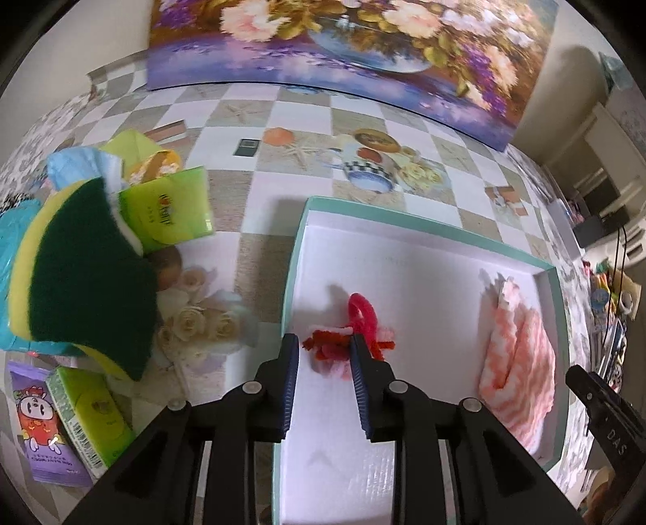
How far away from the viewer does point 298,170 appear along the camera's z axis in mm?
195

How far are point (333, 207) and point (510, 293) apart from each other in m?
0.182

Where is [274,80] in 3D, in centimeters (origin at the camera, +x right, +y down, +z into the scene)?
(-6.2, -25.8, 24.4)

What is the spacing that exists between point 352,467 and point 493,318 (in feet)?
0.546

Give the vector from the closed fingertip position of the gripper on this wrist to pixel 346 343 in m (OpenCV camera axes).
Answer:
(0.013, -0.001, -0.006)

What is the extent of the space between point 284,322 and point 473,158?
12.93 inches

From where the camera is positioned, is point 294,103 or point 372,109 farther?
point 372,109

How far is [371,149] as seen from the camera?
0.733 feet

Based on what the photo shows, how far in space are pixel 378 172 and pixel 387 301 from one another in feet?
0.409

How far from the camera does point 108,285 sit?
3.28 inches

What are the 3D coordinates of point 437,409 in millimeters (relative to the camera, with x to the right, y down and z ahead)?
(39, 45, 69)

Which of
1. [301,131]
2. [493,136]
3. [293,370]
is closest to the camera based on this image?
[293,370]

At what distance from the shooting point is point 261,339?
14.3cm

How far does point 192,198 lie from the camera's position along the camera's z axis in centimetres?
13.3

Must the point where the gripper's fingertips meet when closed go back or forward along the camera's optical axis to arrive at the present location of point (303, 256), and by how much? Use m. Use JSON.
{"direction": "forward", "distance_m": 0.034}

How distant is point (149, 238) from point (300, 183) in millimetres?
123

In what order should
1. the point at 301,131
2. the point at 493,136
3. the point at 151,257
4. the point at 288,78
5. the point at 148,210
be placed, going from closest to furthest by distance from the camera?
the point at 148,210, the point at 151,257, the point at 301,131, the point at 288,78, the point at 493,136

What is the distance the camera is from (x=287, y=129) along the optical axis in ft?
0.700

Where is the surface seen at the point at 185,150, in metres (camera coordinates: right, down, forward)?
(-0.127, -0.118, 0.183)

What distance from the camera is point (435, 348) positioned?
0.159 metres

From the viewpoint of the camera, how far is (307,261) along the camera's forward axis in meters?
0.163

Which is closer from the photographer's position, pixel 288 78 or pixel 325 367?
pixel 325 367

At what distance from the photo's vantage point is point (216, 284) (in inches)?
5.88

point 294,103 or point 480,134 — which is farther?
point 480,134

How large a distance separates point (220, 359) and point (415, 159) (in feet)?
0.856

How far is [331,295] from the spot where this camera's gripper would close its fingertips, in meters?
0.037

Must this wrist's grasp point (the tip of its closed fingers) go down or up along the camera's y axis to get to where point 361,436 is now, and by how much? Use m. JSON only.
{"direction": "down", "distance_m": 0.064}
